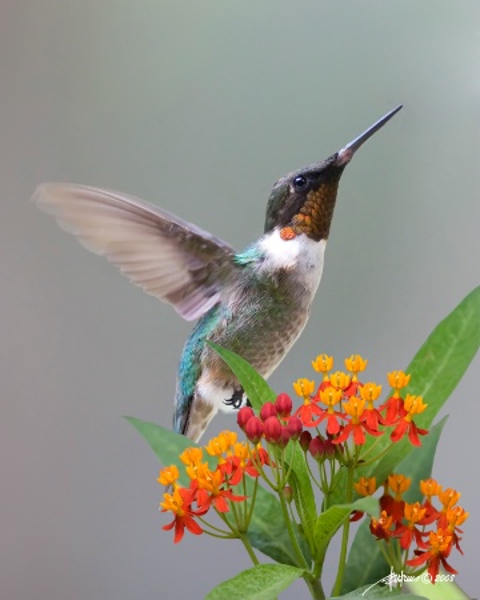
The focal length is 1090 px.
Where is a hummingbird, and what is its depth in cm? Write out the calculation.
Position in the image: (218, 274)
Edges: (34, 199), (319, 279)
Size in the image = sqrt((319 - 34)**2 + (279 - 199)**2) = 296 px
Real size ~ 5.7 cm
Depth = focal length * real size / size in the image = 1090 * 5.7 / 296 = 21.0 cm
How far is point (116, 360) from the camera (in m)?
0.223
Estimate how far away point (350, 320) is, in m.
0.221
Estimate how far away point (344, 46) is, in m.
0.224
